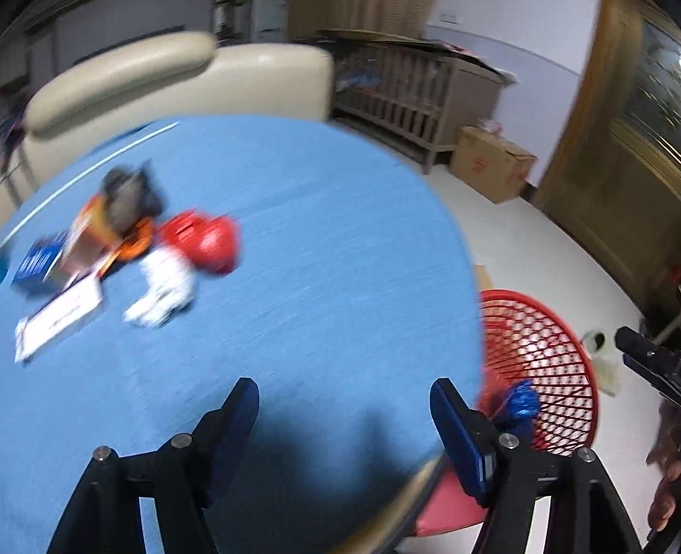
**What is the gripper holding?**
The grippers in view aren't holding anything.

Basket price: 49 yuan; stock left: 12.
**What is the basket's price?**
49 yuan

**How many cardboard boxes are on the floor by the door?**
One box

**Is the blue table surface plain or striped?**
Plain

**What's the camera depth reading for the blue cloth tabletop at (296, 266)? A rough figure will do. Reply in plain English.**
About 0.26 metres.

